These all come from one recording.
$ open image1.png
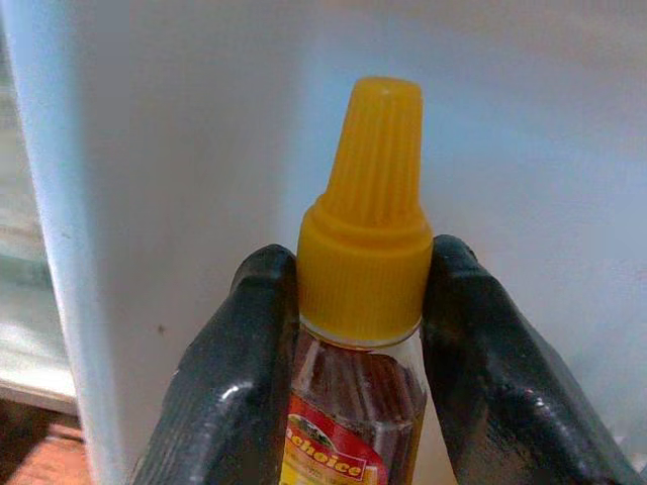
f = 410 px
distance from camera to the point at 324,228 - 3.0 in.
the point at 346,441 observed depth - 3.6 in.
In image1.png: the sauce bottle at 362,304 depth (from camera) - 3.1 in.
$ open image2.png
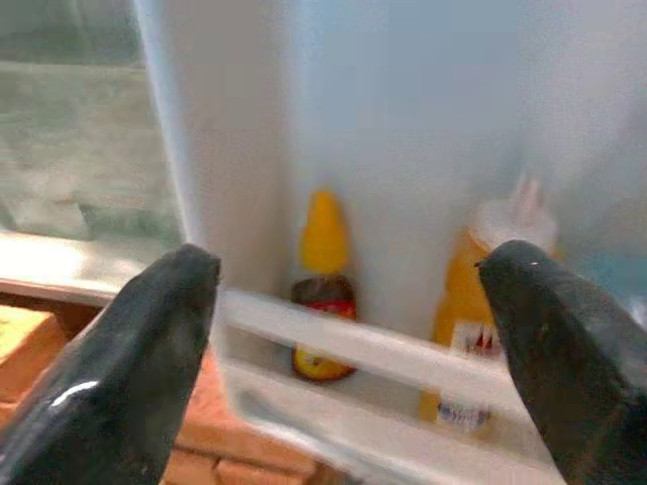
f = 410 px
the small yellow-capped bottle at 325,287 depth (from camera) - 10.8 in.
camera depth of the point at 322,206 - 10.0 in.
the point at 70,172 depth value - 18.6 in.
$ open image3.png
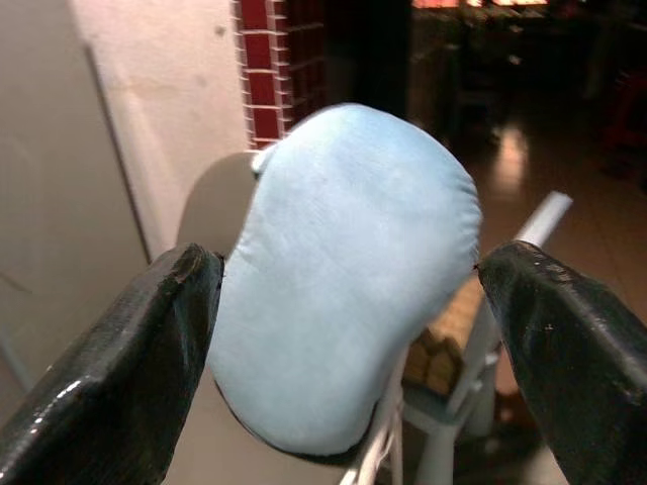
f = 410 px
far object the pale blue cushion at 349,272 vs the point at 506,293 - The pale blue cushion at 349,272.
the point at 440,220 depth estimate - 18.4 in.
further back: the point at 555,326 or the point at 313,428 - The point at 313,428.
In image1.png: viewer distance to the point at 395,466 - 3.7 in.
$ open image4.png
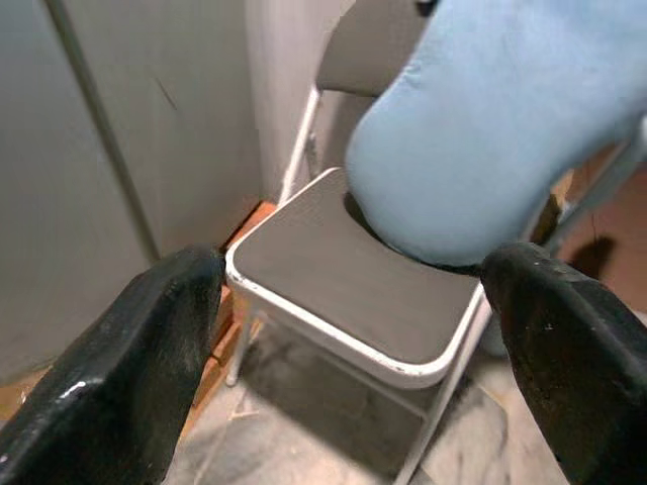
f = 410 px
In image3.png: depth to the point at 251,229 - 22.7 in.
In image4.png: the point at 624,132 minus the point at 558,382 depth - 16.5 in.
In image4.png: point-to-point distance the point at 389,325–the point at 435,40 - 16.5 in.
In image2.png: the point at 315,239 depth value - 10.2 in.
